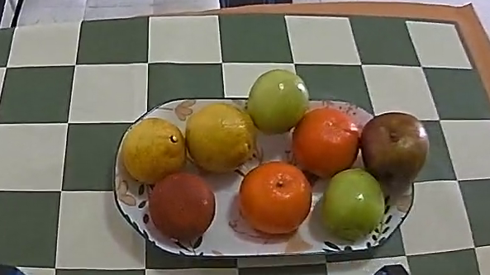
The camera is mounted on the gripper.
Operator: On the horizontal interval spanning the centers of the brownish apple and the dark red fruit at <183, 206>, which end, left or right, is the brownish apple at?
Robot: Right
Operator: Looking from the camera, on which side of the brownish apple would you find the dark red fruit at <183, 206>, left or right?
Robot: Left
Operator: Reading the image from its top edge downward, does the dark red fruit at <183, 206> come before the brownish apple?
Robot: No
